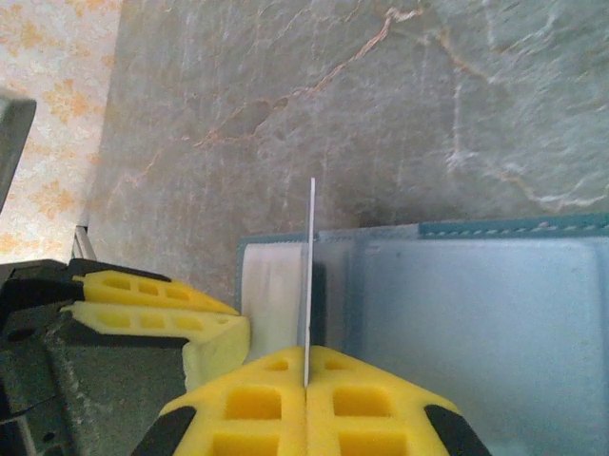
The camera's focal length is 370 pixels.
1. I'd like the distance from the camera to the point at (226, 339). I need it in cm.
approx. 13.2 cm
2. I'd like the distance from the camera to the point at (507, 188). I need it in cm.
approx. 8.6 cm
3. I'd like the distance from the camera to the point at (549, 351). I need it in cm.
approx. 7.2 cm
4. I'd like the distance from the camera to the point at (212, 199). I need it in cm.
approx. 20.6 cm
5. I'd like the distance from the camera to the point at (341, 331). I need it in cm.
approx. 11.6 cm
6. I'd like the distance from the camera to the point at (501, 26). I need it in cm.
approx. 8.9 cm
